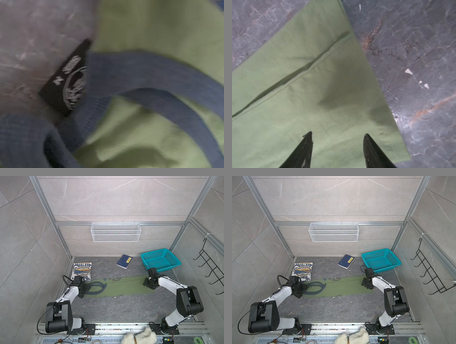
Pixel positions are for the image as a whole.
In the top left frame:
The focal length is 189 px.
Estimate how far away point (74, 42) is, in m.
0.102
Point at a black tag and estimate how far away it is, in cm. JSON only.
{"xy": [68, 79], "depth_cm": 10.6}
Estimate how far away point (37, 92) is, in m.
0.102
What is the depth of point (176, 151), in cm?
12.6
